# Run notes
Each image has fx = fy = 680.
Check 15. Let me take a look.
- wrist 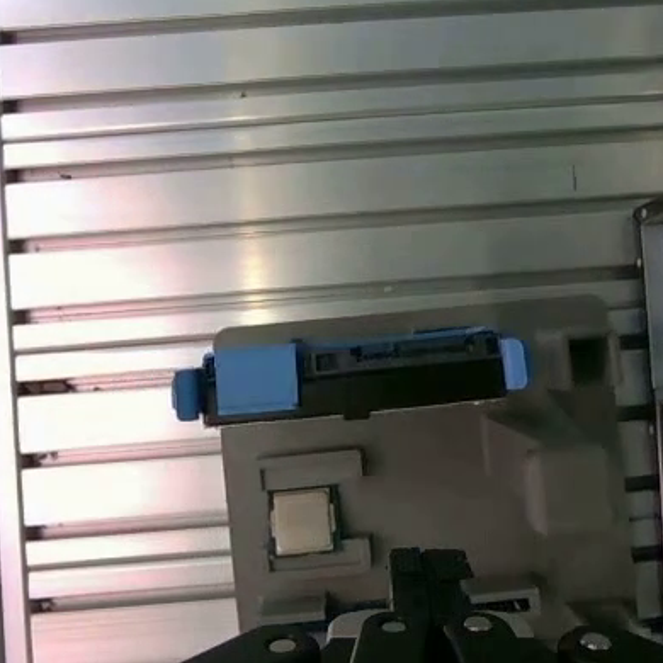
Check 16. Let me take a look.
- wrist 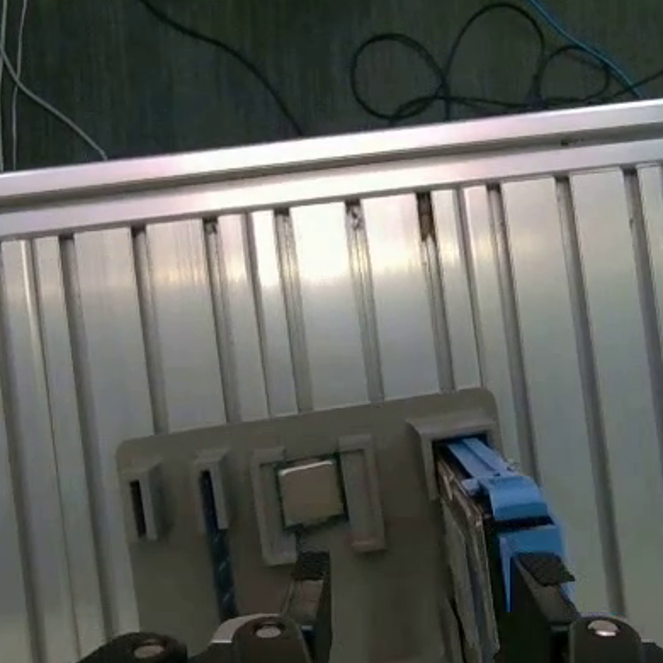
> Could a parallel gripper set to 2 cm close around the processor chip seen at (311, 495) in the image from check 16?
no
